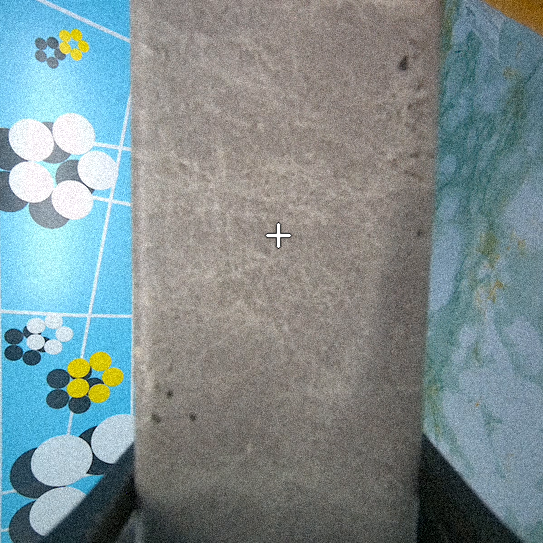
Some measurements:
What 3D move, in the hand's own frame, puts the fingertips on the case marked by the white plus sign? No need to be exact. 0 cm right, 6 cm up, 1 cm back.
